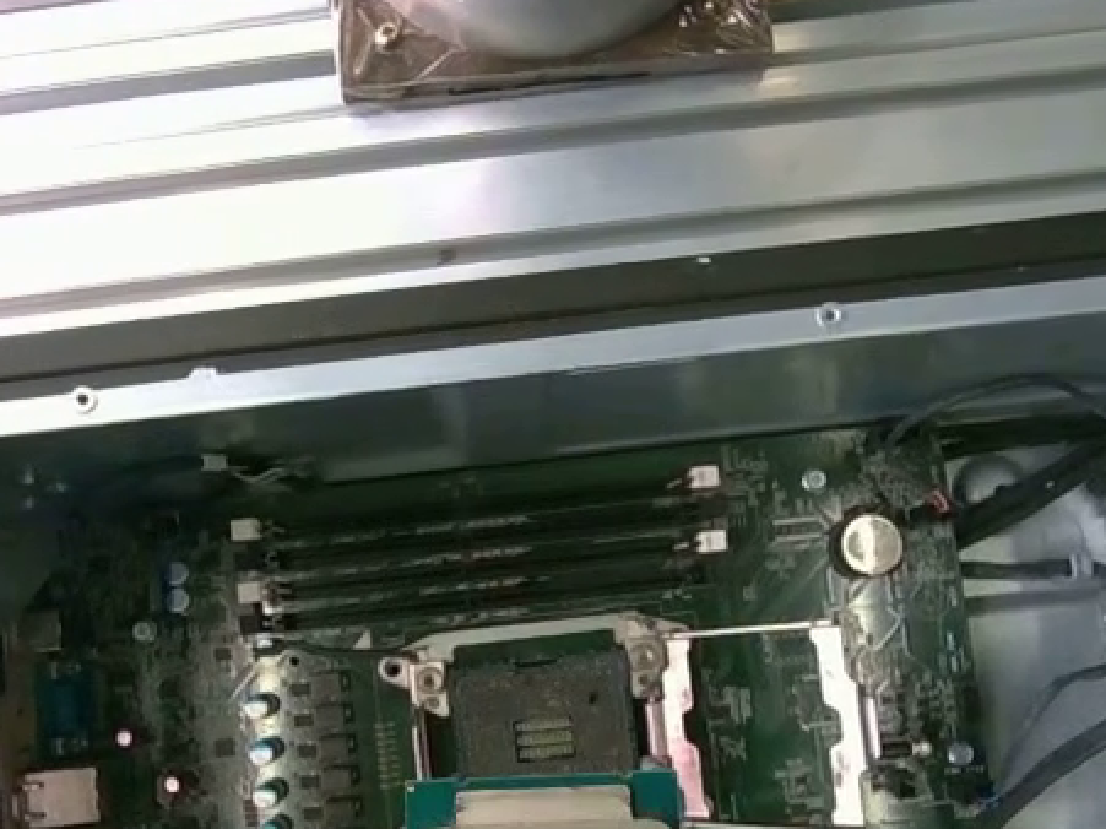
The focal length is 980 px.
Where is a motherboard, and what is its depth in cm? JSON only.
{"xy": [268, 653], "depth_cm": 32.2}
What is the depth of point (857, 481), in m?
0.324
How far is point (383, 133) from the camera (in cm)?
36.2
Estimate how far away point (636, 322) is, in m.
0.178
